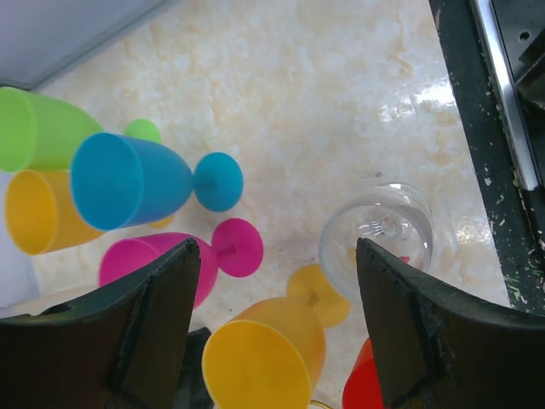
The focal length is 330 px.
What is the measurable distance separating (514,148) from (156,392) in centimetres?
33.3

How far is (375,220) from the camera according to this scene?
13.28 inches

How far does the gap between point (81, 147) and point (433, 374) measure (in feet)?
0.986

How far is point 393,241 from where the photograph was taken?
330 mm

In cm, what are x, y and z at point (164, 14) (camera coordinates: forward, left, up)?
(43.5, 14.8, 25.2)

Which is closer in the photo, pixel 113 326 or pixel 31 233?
pixel 113 326

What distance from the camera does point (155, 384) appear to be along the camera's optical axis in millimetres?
96

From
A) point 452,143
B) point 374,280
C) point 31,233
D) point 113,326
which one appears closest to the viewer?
point 113,326

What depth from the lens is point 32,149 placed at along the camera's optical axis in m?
0.304

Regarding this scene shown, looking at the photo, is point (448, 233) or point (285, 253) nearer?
point (448, 233)

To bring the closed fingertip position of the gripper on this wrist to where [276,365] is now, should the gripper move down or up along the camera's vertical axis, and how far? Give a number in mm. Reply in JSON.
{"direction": "down", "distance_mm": 116}

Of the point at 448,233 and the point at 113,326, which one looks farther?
the point at 448,233

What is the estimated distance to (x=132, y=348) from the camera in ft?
0.269

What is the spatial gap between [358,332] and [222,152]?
10.37 inches

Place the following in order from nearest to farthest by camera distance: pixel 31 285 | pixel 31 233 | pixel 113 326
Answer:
pixel 113 326 → pixel 31 233 → pixel 31 285

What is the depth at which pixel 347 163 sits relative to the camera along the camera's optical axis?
355 millimetres

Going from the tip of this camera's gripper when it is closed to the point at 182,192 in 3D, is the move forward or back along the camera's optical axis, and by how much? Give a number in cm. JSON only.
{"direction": "forward", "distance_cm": 16.2}

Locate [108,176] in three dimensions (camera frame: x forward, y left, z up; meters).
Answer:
(0.311, 0.158, 0.027)

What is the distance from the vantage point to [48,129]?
0.313 m

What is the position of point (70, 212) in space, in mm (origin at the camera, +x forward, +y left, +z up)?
(311, 195, -7)

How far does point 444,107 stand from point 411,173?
68mm

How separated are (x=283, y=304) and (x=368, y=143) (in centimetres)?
18.7

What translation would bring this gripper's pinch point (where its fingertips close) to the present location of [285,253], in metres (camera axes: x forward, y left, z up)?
(0.243, -0.009, -0.038)

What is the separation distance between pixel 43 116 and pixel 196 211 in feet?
0.641

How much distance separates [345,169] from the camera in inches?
14.02

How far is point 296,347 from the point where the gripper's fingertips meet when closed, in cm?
10.0

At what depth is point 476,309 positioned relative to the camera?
73 mm
